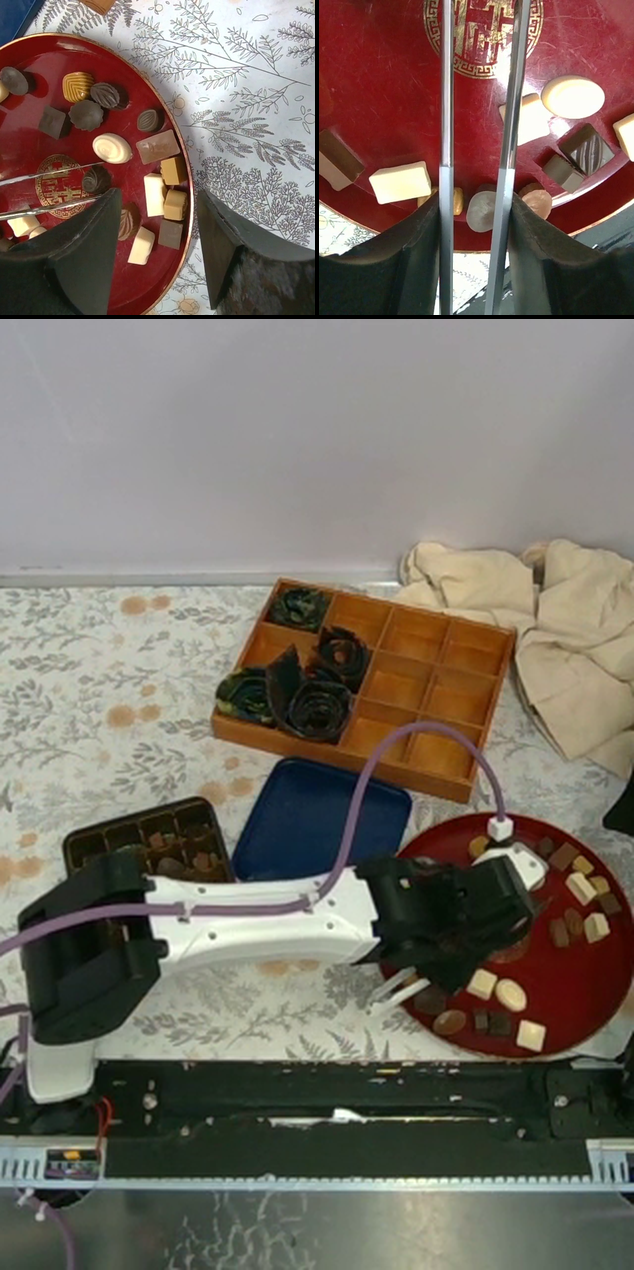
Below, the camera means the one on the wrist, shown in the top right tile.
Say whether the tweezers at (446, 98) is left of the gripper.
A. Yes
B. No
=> A
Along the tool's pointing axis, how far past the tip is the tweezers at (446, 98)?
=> 12mm.
